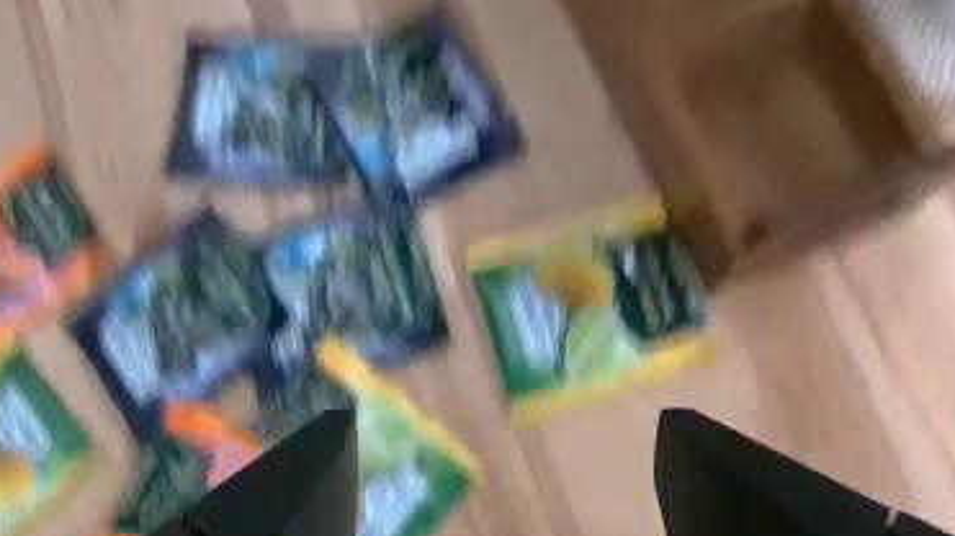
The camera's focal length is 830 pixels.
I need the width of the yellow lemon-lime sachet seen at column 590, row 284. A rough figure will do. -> ~8 centimetres
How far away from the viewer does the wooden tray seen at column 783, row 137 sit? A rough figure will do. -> ~31 centimetres
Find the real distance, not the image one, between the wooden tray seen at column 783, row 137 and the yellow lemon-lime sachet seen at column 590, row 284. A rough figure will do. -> ~9 centimetres
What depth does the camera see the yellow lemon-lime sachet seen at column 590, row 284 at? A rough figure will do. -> ~30 centimetres
